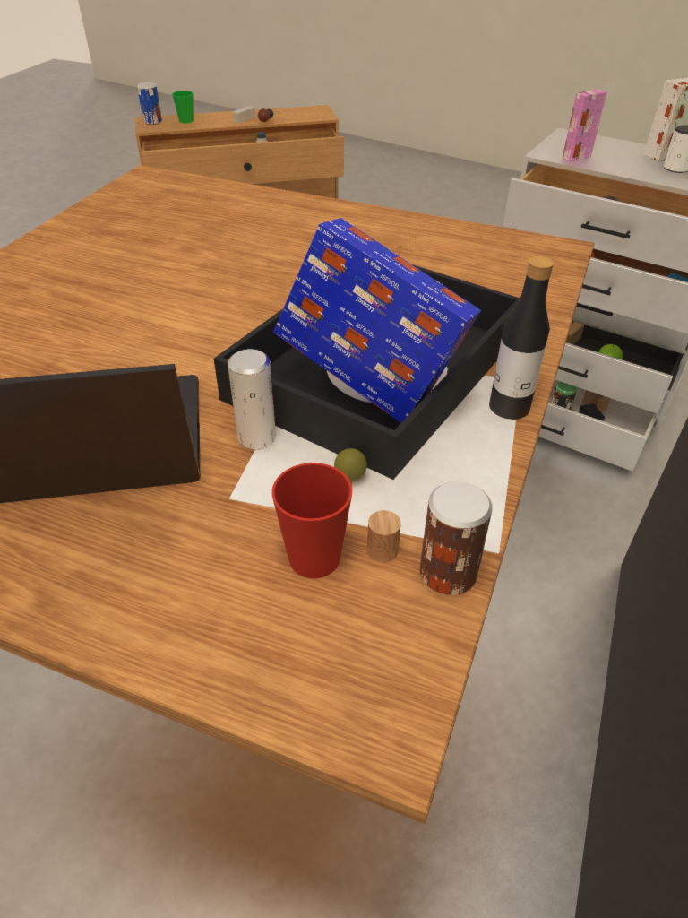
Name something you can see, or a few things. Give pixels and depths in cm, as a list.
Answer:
- bottle (522, 345): 91.6 cm
- box (373, 318): 89.7 cm

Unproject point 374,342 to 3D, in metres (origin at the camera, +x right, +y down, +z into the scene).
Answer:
(0.040, -0.153, 0.911)

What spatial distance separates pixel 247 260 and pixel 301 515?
2.366ft

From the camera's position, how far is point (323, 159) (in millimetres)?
2439

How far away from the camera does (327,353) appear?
0.949 meters

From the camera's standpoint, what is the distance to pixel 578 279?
1305mm

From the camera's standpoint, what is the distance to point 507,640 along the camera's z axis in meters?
1.788

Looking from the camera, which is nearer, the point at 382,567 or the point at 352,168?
the point at 382,567

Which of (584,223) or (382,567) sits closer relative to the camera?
(382,567)

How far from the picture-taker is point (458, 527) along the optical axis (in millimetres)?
695

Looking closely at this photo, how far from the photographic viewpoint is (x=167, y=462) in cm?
86.0

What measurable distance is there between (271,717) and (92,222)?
3.897ft

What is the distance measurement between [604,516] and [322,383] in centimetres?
136.5

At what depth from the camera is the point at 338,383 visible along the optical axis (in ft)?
3.370

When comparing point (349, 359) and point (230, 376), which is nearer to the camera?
point (230, 376)

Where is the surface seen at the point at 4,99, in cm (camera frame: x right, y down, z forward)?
(-247.6, -261.3, 503.9)

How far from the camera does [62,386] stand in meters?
0.729

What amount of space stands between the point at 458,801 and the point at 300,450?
98.0 cm
